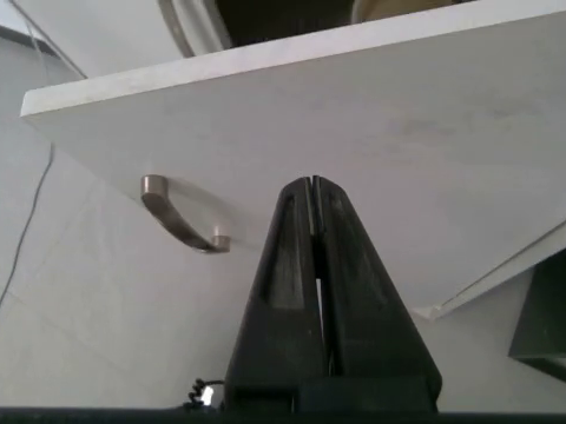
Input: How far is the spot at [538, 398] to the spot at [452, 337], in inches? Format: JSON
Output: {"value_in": 7.8}
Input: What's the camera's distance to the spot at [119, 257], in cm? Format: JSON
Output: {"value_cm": 111.7}
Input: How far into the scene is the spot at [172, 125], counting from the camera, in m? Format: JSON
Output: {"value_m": 0.184}
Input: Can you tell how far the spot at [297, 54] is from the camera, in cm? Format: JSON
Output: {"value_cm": 14.8}
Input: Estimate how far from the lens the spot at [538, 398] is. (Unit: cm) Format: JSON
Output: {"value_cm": 79.9}
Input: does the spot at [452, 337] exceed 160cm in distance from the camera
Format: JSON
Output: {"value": false}
